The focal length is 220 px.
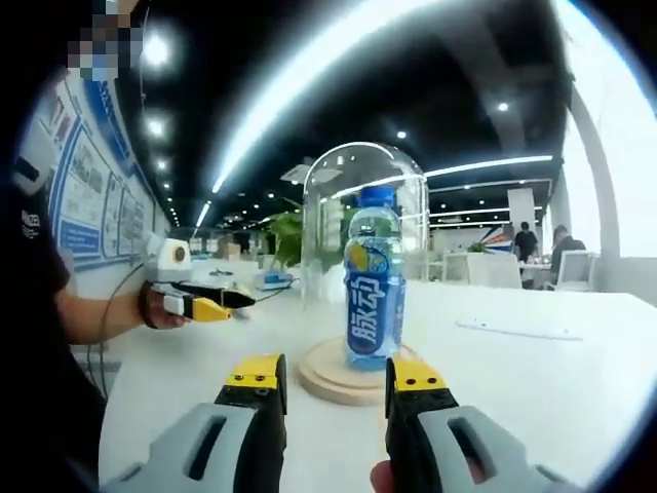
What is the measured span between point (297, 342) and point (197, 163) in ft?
14.096

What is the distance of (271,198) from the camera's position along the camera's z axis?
507.3 cm

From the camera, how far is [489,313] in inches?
17.13

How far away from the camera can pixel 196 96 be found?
1758 mm

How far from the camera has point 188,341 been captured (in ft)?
0.895

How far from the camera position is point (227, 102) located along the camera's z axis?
6.645ft

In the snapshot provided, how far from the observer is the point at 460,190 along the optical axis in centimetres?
411.8

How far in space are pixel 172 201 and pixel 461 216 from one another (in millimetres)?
7497

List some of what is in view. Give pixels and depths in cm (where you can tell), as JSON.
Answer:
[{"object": "blue Mizone bottle", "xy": [375, 286], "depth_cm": 21.1}, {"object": "thin flat strip", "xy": [508, 330], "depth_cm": 30.9}, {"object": "clear glass dome cover", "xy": [323, 205]}, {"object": "white table", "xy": [534, 385]}]

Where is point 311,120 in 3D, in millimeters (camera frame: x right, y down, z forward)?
(-359, -1824, 2597)

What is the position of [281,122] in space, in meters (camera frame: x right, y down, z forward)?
(-0.784, -1.827, 2.596)

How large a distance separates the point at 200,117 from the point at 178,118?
0.393 m

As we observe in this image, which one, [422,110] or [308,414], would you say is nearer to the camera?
[308,414]

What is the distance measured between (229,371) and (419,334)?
0.322 m

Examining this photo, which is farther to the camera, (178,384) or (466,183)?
(466,183)

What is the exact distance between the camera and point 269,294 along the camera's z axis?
725mm

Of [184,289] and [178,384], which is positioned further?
[184,289]

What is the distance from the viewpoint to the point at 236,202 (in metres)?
5.002
